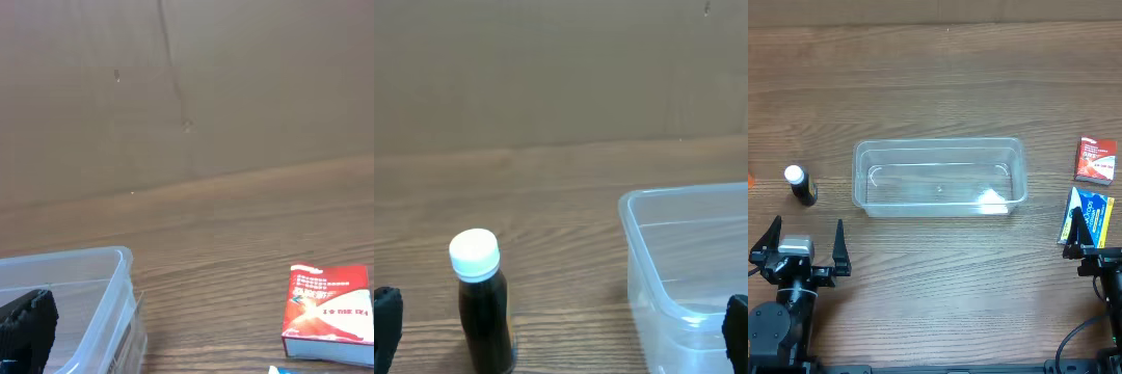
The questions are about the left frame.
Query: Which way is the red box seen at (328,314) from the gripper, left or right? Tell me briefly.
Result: Right, I think.
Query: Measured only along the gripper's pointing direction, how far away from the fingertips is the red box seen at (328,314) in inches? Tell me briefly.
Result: Roughly 5.4 in.
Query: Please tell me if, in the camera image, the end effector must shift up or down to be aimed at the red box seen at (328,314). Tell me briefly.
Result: Move down in the image.
